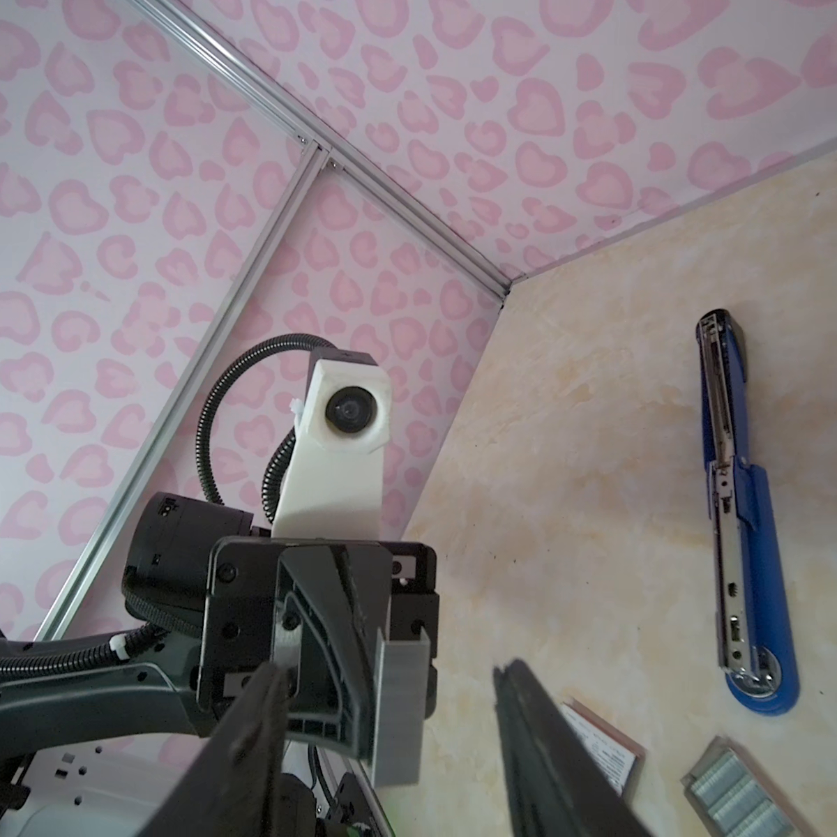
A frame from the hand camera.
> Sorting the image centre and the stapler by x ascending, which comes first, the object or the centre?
The centre.
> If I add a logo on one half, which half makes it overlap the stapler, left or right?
Right.
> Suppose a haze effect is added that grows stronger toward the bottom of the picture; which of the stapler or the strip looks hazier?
The strip.
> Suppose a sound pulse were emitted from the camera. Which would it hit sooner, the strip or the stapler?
The strip.
